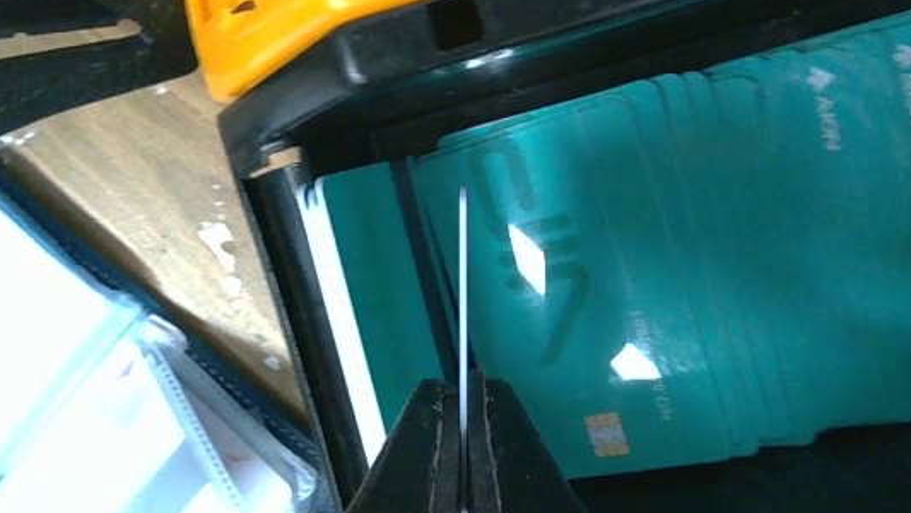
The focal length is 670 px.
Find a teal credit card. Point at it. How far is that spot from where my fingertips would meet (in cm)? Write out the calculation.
Where the fingertips would meet: pixel (464, 415), depth ≈ 9.6 cm
Teal credit card: pixel (734, 259), depth ≈ 14.7 cm
Forward = object depth - fingertip depth = 14.7 - 9.6 = 5.1 cm
Right of the fingertips ≈ 6.0 cm
Down from the fingertips ≈ -1.7 cm
Distance = √(forward² + right² + down²) = √(5.1² + 6.0² + (-1.7)²) = 8.1 cm
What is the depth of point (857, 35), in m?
0.141
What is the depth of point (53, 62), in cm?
13.3
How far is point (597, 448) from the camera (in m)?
0.156
